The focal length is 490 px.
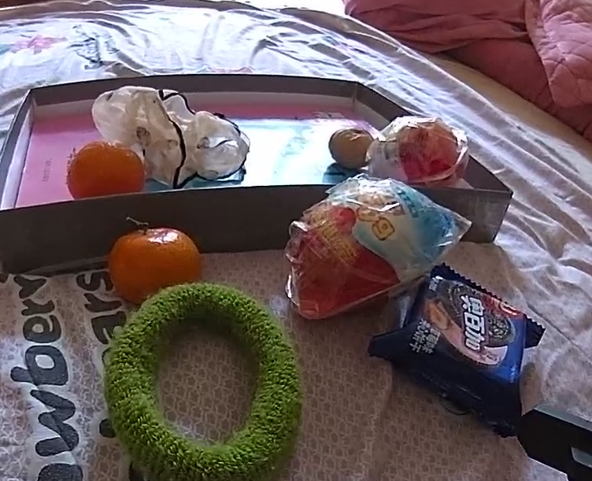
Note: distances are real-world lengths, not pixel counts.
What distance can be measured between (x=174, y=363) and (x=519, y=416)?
0.14 meters

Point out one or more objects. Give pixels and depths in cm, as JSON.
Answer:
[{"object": "orange", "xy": [155, 262], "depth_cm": 18.9}, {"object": "box", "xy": [255, 220], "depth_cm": 23.8}]

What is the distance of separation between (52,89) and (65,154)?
0.10 metres

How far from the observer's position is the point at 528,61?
2.640ft

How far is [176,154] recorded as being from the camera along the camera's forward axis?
0.817 feet

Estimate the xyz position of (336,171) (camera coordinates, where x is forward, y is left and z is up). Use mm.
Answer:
(338, -29, 49)

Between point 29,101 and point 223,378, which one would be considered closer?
point 223,378

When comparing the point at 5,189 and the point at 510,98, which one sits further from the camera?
the point at 510,98

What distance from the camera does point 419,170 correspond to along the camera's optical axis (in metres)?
0.28

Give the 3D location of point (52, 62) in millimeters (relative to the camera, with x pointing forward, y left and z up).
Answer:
(504, 268, 230)

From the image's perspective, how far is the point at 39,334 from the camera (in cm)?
17.1

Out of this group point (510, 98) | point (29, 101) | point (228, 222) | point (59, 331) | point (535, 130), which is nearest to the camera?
point (59, 331)

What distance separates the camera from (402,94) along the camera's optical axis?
572 mm

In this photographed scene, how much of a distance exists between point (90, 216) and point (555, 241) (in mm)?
322

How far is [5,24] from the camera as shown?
69.6 centimetres

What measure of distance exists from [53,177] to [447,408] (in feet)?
0.85

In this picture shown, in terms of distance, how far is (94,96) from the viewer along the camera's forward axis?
0.38 metres

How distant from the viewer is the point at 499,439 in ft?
0.57
